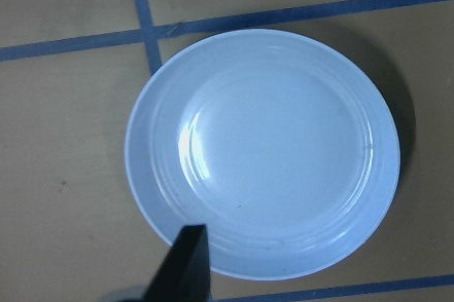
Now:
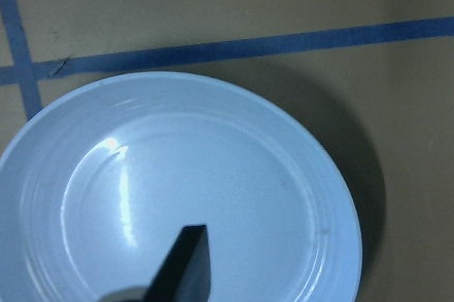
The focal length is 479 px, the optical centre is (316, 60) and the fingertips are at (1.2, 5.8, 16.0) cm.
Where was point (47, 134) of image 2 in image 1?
[169, 79]
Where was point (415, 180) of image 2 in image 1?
[437, 107]
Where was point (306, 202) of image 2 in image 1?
[356, 125]
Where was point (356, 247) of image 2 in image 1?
[395, 156]
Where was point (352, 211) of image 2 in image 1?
[393, 129]
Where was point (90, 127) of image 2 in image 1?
[198, 73]
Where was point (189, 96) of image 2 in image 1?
[272, 47]
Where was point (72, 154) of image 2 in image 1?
[185, 94]
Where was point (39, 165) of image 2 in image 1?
[163, 102]
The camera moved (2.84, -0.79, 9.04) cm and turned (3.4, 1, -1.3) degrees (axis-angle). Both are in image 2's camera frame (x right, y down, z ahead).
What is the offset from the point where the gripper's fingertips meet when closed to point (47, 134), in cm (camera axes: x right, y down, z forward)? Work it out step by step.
Match in image 1: (169, 79)
Lens distortion: small
With the camera's turn undone = (169, 79) rotated by (-3.4, -1, 1.3) degrees = (158, 104)
Disparity in x = 158 - 47 = 111 px
Pixels from centre = 158 - 316 = -158 px
Depth = (focal length * move right - pixels from centre * move ahead) / disparity = (479 * 2.84 - (-158) * 9.04) / 111 = (1360.36 - (-1428.32)) / 111 = 2788.68 / 111 = 25.1 cm
Right of the camera = (x - centre x) * depth / focal length = (47 - 316) * 25.1 / 479 = -14.1 cm
Down from the camera = (y - centre y) * depth / focal length = (134 - 60) * 25.1 / 479 = 3.9 cm
From the fingertips = (right, down, depth) - fingertips = (-14.1, 3.9, 25.1) - (1.2, 5.8, 16.0) = (-15.3, -1.9, 9.1) cm
Would closing now pinch that exact spot? no
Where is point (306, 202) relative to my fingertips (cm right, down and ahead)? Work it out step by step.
Match in image 1: (356, 125)
Lens distortion: small
With the camera's turn undone = (356, 125) rotated by (-3.4, -1, 1.3) degrees = (346, 155)
Disparity in y = 155 - 202 = -47 px
Pixels from centre = 155 - 60 = 95 px
Depth = (focal length * move down - pixels from centre * move ahead) / disparity = (479 * (-0.79) - 95 * 9.04) / (-47) = (-378.41 - 858.8) / (-47) = -1237.21 / (-47) = 26.3 cm
Right of the camera = (x - centre x) * depth / focal length = (306 - 316) * 26.3 / 479 = -0.5 cm
Down from the camera = (y - centre y) * depth / focal length = (202 - 60) * 26.3 / 479 = 7.8 cm
From the fingertips = (right, down, depth) - fingertips = (-0.5, 7.8, 26.3) - (1.2, 5.8, 16.0) = (-1.7, 2.0, 10.3) cm
Would closing now pinch that exact spot? no
